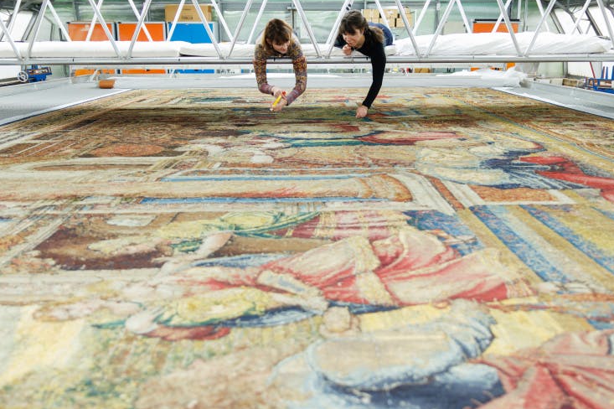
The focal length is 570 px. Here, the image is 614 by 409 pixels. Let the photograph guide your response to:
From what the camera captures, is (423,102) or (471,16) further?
(471,16)

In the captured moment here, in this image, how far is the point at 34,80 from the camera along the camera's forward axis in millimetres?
13561

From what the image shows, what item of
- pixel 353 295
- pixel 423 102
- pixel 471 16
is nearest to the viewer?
pixel 353 295

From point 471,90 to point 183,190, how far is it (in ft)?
22.8

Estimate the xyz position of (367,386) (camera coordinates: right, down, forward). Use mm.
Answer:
(139, 419, 1314)

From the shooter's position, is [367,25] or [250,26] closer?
[367,25]

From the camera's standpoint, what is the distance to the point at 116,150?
4.17 metres

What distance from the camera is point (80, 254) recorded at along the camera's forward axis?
2135mm

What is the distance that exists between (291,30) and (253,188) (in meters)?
2.10

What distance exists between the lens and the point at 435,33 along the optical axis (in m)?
5.24

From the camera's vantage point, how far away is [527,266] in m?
1.95

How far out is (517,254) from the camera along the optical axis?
2.06m

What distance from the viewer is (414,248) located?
2.14m

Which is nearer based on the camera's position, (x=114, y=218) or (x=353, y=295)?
(x=353, y=295)

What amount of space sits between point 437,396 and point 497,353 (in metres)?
0.25

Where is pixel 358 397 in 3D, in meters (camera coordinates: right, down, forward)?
(0.11, 0.43, 1.28)

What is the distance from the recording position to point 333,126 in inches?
200

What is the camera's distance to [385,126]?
515cm

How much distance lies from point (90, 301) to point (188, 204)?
1048 mm

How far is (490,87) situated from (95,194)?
7883 mm

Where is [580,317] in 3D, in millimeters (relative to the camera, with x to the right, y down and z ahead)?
(774, 319, 1593)

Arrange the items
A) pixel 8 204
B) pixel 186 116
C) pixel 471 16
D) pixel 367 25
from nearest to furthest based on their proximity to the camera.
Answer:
pixel 8 204, pixel 367 25, pixel 186 116, pixel 471 16

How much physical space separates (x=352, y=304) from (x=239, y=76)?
10719mm
